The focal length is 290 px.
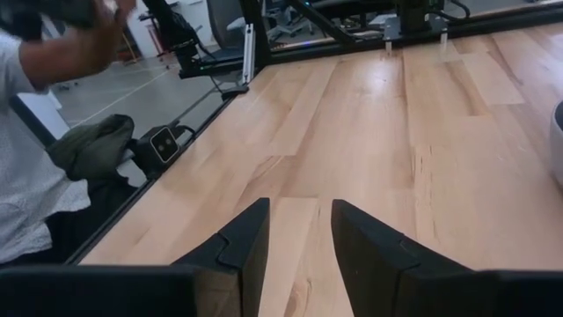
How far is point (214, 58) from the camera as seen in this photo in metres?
0.831

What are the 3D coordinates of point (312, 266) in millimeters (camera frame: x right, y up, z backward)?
(29, -91, -243)

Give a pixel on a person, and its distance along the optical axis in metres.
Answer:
[19, 167], 0.637 metres

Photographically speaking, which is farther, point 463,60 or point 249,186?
point 463,60

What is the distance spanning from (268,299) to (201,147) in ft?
0.959

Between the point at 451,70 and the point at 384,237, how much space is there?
0.506 meters

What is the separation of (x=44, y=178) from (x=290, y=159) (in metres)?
0.676

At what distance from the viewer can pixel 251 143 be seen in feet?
1.426

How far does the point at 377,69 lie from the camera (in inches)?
21.54

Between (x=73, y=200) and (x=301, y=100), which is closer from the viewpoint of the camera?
(x=301, y=100)

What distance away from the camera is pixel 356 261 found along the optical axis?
0.080 meters

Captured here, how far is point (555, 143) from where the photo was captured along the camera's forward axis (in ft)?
0.728

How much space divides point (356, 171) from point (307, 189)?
61 millimetres

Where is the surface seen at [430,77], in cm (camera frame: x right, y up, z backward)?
(25.1, 13.6, -46.7)

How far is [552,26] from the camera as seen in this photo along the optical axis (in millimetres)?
512

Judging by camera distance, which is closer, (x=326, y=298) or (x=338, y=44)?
(x=326, y=298)

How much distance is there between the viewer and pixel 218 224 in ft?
1.014

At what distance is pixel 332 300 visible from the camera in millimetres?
216
